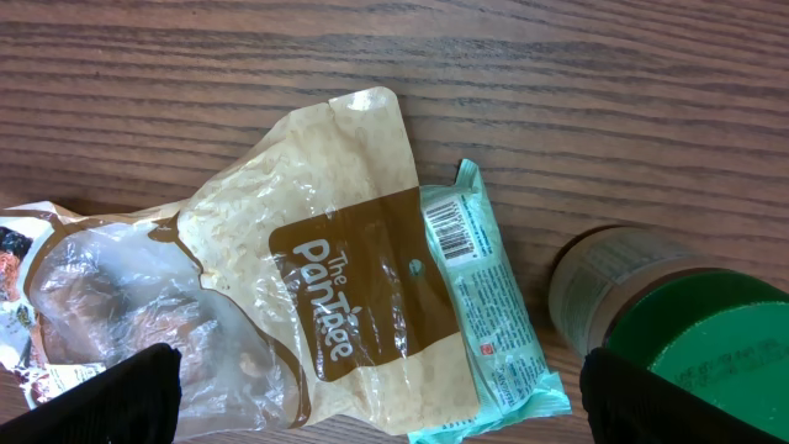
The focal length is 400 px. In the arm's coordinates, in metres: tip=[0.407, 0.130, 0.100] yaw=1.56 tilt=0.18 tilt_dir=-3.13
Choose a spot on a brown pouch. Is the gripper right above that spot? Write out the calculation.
Brown pouch: at (333, 284)
Spot straight below the gripper: (392, 264)
Offset right in the picture ≈ -0.023 m
Offset up in the picture ≈ -0.006 m
Picture right, in the arm's axes = (cos(yaw), sin(yaw)) = (cos(1.56), sin(1.56)) = (0.011, 1.000)
Picture up, in the arm's axes = (-sin(yaw), cos(yaw)) = (-1.000, 0.011)
Move = offset right * picture right + offset up * picture up = -0.023 * (0.011, 1.000) + (-0.006) * (-1.000, 0.011) = (0.006, -0.023) m
New position = tip + move = (0.407, 0.130) + (0.006, -0.023) = (0.413, 0.107) m
Distance to move = sqrt(0.006^2 + (-0.023)^2) = 0.024 m
Lined up (within 0.02 m)? 0.024 >= 0.02, so no
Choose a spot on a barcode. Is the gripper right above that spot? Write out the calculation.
Barcode: at (455, 228)
Spot straight below the gripper: (392, 264)
Offset right in the picture ≈ 0.027 m
Offset up in the picture ≈ 0.012 m
Picture right, in the arm's axes = (cos(yaw), sin(yaw)) = (cos(1.56), sin(1.56)) = (0.011, 1.000)
Picture up, in the arm's axes = (-sin(yaw), cos(yaw)) = (-1.000, 0.011)
Move = offset right * picture right + offset up * picture up = 0.027 * (0.011, 1.000) + 0.012 * (-1.000, 0.011) = (-0.012, 0.027) m
New position = tip + move = (0.407, 0.130) + (-0.012, 0.027) = (0.395, 0.157) m
Distance to move = sqrt((-0.012)^2 + 0.027^2) = 0.030 m
Lined up (within 0.02 m)? 0.030 >= 0.02, so no
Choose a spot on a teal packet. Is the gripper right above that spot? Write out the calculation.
Teal packet: at (494, 322)
Spot straight below the gripper: (392, 264)
Offset right in the picture ≈ 0.046 m
Offset up in the picture ≈ -0.031 m
Picture right, in the arm's axes = (cos(yaw), sin(yaw)) = (cos(1.56), sin(1.56)) = (0.011, 1.000)
Picture up, in the arm's axes = (-sin(yaw), cos(yaw)) = (-1.000, 0.011)
Move = offset right * picture right + offset up * picture up = 0.046 * (0.011, 1.000) + (-0.031) * (-1.000, 0.011) = (0.032, 0.046) m
New position = tip + move = (0.407, 0.130) + (0.032, 0.046) = (0.439, 0.176) m
Distance to move = sqrt(0.032^2 + 0.046^2) = 0.056 m
Lined up (within 0.02 m)? 0.056 >= 0.02, so no
